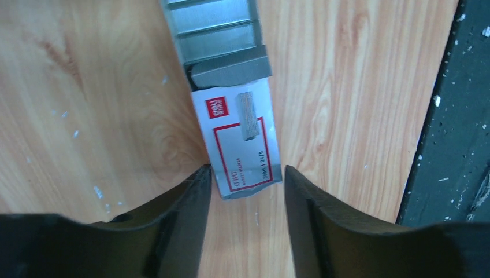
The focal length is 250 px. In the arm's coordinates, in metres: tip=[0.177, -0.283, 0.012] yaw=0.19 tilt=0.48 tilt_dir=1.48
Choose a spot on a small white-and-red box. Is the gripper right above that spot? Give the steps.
Small white-and-red box: at (242, 139)
Where the gripper would land: (247, 170)
Offset right in the picture ≈ -0.004 m
Offset up in the picture ≈ 0.023 m
Picture right, in the arm's axes = (cos(yaw), sin(yaw)) = (cos(0.19), sin(0.19)) = (0.982, 0.189)
Picture up, in the arm's axes = (-sin(yaw), cos(yaw)) = (-0.189, 0.982)
Move = offset right * picture right + offset up * picture up = -0.004 * (0.982, 0.189) + 0.023 * (-0.189, 0.982) = (-0.008, 0.022) m
Goal = tip + move = (0.177, -0.283) + (-0.008, 0.022) = (0.169, -0.261) m
Length of the move = sqrt((-0.008)^2 + 0.022^2) = 0.023 m
Lined up (within 0.02 m)? 0.023 >= 0.02, so no
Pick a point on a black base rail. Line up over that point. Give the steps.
Black base rail: at (450, 116)
Where the gripper would land: (247, 170)
Offset right in the picture ≈ 0.139 m
Offset up in the picture ≈ 0.025 m
Picture right, in the arm's axes = (cos(yaw), sin(yaw)) = (cos(0.19), sin(0.19)) = (0.982, 0.189)
Picture up, in the arm's axes = (-sin(yaw), cos(yaw)) = (-0.189, 0.982)
Move = offset right * picture right + offset up * picture up = 0.139 * (0.982, 0.189) + 0.025 * (-0.189, 0.982) = (0.132, 0.051) m
Goal = tip + move = (0.177, -0.283) + (0.132, 0.051) = (0.309, -0.232) m
Length of the move = sqrt(0.132^2 + 0.051^2) = 0.142 m
Lined up before moving (within 0.02 m)? 0.142 >= 0.02, so no
